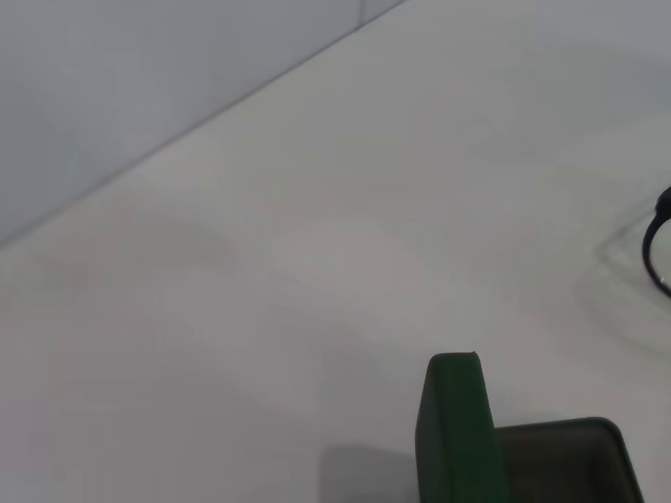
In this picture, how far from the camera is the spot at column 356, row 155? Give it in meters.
about 0.429 meters
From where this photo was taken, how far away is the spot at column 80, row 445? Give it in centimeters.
about 28.3 centimeters
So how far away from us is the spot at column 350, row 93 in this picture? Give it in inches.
about 18.9 inches
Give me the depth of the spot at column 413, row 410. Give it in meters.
about 0.302 meters
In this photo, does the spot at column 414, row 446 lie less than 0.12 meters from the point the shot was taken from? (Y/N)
N
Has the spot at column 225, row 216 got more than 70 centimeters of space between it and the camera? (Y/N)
N
